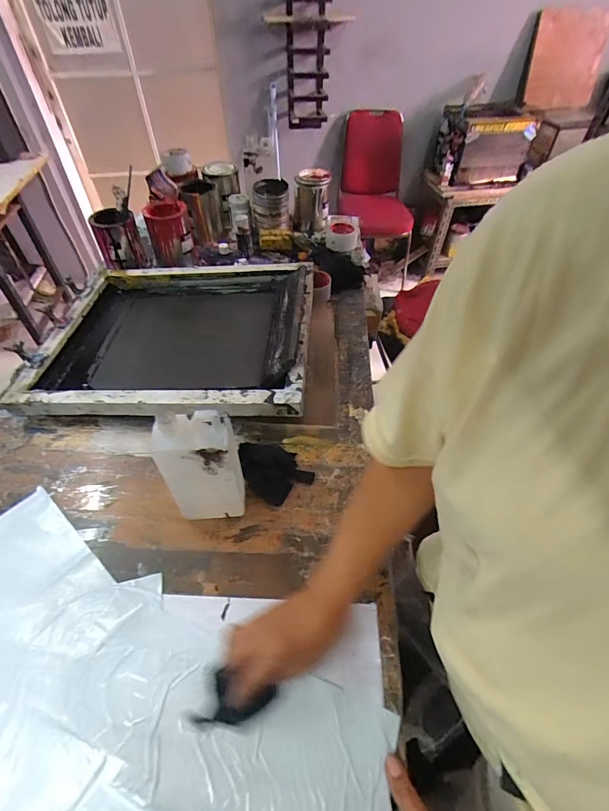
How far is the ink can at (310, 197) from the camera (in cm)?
118.5
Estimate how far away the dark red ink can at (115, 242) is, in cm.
102.3
